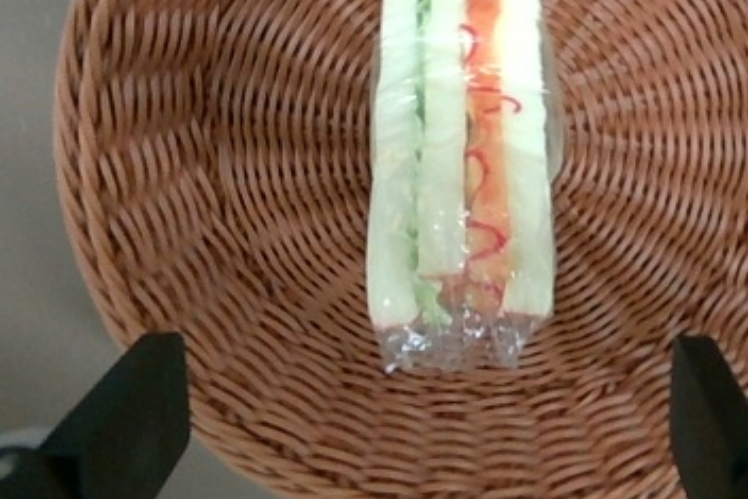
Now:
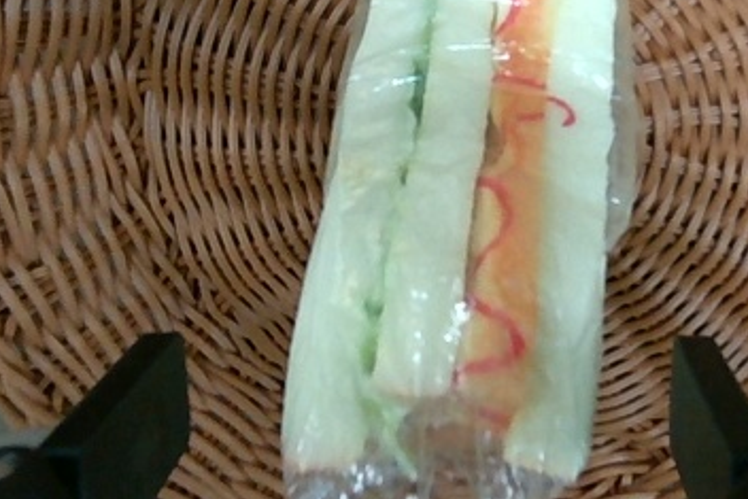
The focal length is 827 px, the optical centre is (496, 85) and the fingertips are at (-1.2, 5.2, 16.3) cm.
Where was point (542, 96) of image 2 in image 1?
[499, 96]
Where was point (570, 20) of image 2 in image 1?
[511, 47]
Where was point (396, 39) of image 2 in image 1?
[402, 73]
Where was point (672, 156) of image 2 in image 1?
[603, 136]
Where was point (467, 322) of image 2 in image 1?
[469, 232]
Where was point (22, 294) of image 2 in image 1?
[154, 297]
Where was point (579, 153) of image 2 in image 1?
[526, 127]
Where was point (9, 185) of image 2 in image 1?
[136, 220]
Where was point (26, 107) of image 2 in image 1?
[141, 163]
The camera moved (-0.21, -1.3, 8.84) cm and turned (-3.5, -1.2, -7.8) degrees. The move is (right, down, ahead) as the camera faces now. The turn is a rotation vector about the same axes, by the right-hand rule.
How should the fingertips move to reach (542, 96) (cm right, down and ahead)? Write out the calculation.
Match in image 1: (499, 96)
Lens distortion: small
Without the rotation = (499, 96) rotated by (3.5, 1.2, 7.8) degrees = (518, 47)
Shift in y = 47 - 96 = -49 px
Pixels from centre = 47 - 85 = -38 px
Depth = (focal length · move down - pixels from centre · move ahead) / shift = (827 · (-1.3) - (-38) · 8.84) / (-49) = (-1075.1 - (-335.92)) / (-49) = -739.18 / (-49) = 15.1 cm
Right of the camera = (x - centre x) · depth / focal length = (542 - 496) · 15.1 / 827 = 0.8 cm
Down from the camera = (y - centre y) · depth / focal length = (96 - 85) · 15.1 / 827 = 0.2 cm
Offset = (right, down, depth) - fingertips = (0.8, 0.2, 15.1) - (-1.2, 5.2, 16.3) = (2.0, -5.0, -1.2) cm
Would closing now pinch that exact spot? no
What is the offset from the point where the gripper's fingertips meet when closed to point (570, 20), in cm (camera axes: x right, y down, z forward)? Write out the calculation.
Match in image 1: (511, 47)
Lens distortion: small
Without the rotation = (511, 47) rotated by (3.5, 1.2, 7.8) degrees = (537, 0)
Shift in x = 537 - 570 = -33 px
Pixels from centre = 537 - 496 = 41 px
Depth = (focal length · move right - pixels from centre · move ahead) / shift = (827 · (-0.21) - 41 · 8.84) / (-33) = (-173.67 - 362.44) / (-33) = -536.11 / (-33) = 16.2 cm
Right of the camera = (x - centre x) · depth / focal length = (570 - 496) · 16.2 / 827 = 1.4 cm
Down from the camera = (y - centre y) · depth / focal length = (20 - 85) · 16.2 / 827 = -1.3 cm
Offset = (right, down, depth) - fingertips = (1.4, -1.3, 16.2) - (-1.2, 5.2, 16.3) = (2.6, -6.5, -0.1) cm
Would closing now pinch that exact spot? no
